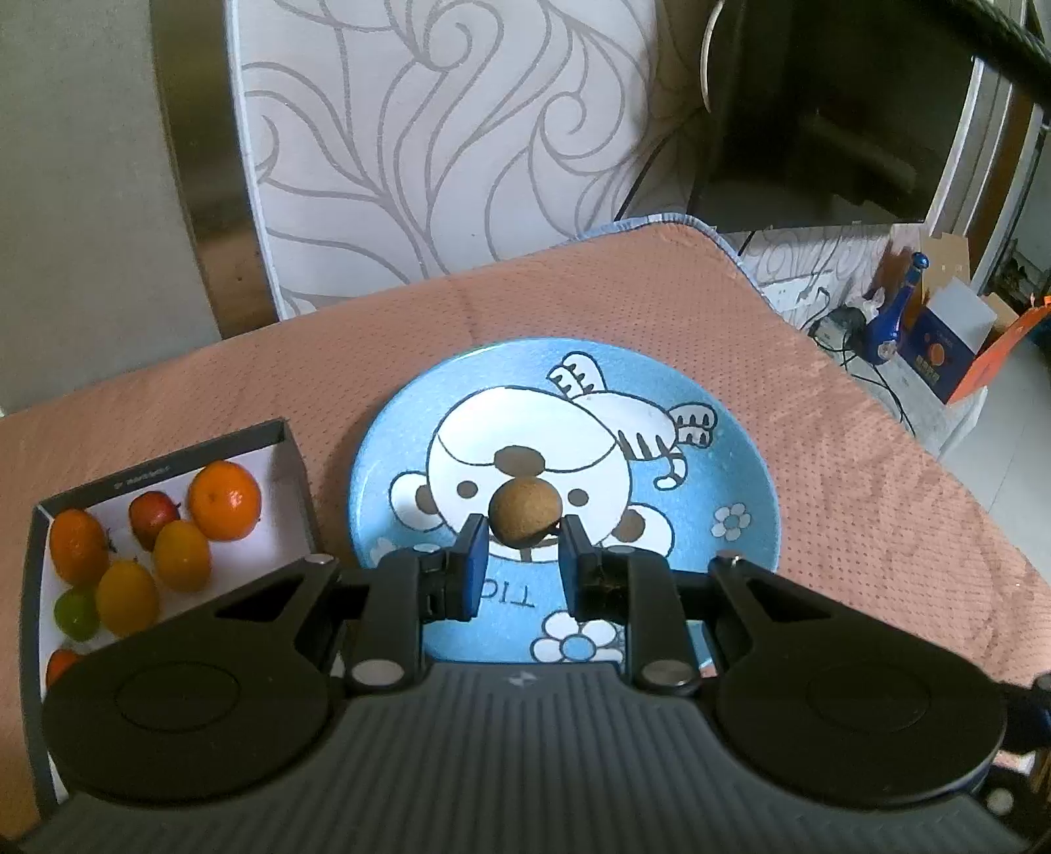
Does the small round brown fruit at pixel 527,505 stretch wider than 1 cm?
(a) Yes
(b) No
a
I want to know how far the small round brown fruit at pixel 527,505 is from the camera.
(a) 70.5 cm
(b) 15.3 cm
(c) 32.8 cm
b
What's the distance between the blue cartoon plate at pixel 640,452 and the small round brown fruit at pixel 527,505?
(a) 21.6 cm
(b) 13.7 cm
b
